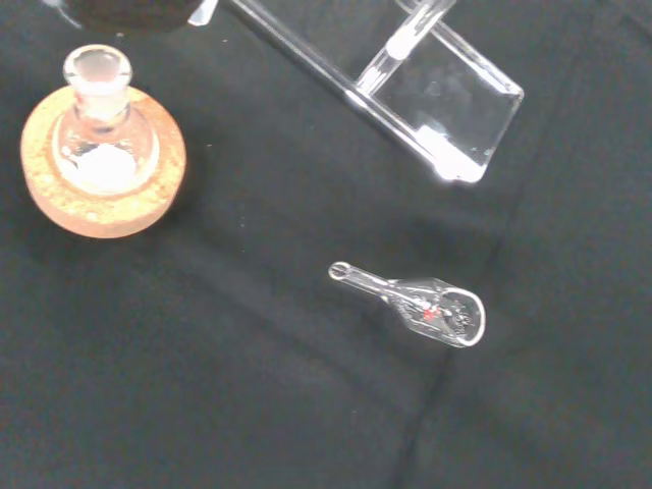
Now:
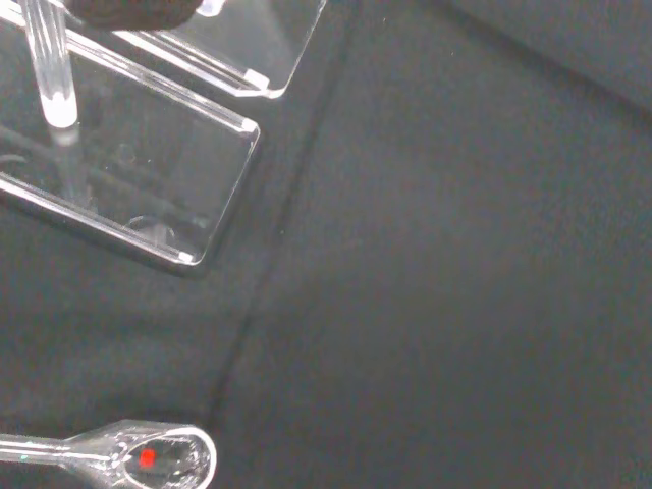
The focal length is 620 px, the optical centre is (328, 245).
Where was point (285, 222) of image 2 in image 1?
[531, 168]
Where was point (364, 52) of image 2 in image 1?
[593, 57]
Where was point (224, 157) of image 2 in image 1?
[494, 109]
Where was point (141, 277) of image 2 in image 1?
[434, 181]
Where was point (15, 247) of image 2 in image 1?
[358, 137]
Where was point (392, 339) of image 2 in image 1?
[599, 277]
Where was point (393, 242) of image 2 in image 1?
[604, 205]
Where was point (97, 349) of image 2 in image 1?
[404, 225]
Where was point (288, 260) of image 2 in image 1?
[532, 197]
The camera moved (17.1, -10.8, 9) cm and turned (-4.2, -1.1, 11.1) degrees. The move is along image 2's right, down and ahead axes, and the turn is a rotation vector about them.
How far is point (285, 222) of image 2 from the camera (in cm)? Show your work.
Same point in image 1: (531, 168)
Lens distortion: small
Corrected for the turn = (531, 168) rotated by (4.2, 1.1, -11.1) degrees = (524, 81)
Shift in x = 524 - 285 = 239 px
Pixels from centre = 524 - 328 = 196 px
Depth = (focal length × move right - pixels from centre × move ahead) / shift = (620 × 17.1 - 196 × 9) / 239 = (10602 - 1764) / 239 = 8838 / 239 = 37.0 cm
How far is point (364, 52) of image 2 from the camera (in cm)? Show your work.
Same point in image 1: (593, 57)
Lens distortion: small
Corrected for the turn = (593, 57) rotated by (4.2, 1.1, -11.1) degrees = (568, -46)
Shift in x = 568 - 364 = 204 px
Pixels from centre = 568 - 328 = 240 px
Depth = (focal length × move right - pixels from centre × move ahead) / shift = (620 × 17.1 - 240 × 9) / 204 = (10602 - 2160) / 204 = 8442 / 204 = 41.4 cm
